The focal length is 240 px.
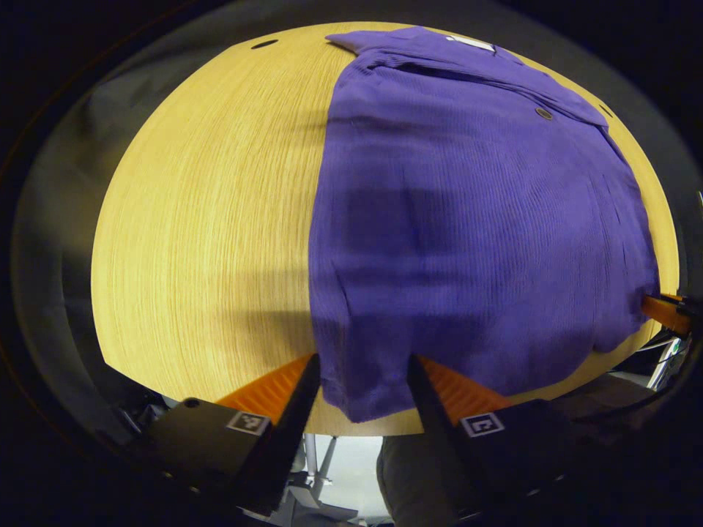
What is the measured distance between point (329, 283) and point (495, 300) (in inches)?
4.29

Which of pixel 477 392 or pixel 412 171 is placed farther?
pixel 412 171

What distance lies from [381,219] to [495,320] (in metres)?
0.11

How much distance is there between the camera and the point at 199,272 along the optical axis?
154mm

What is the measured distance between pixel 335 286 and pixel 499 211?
0.13 meters

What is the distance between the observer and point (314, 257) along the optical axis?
0.15 m

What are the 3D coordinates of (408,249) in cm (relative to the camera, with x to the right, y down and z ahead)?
(3.5, -1.0, 13.8)

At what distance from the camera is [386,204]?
0.14 metres

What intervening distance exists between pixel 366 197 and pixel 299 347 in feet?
0.39

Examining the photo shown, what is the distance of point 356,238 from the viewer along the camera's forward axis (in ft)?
0.47

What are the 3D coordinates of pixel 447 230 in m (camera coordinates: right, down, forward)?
(0.060, -0.023, 0.136)

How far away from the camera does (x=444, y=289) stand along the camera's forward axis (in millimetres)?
134

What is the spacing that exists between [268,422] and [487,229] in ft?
0.55

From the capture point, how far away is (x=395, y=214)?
0.14 meters

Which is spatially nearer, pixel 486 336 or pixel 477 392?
pixel 477 392

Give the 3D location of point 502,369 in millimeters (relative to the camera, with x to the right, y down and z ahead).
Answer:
(106, 85, 123)

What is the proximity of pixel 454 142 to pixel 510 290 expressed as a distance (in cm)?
12.8

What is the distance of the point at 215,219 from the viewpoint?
0.16 m

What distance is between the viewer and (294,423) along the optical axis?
0.239 feet

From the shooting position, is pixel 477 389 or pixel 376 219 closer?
pixel 477 389

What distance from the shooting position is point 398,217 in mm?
141
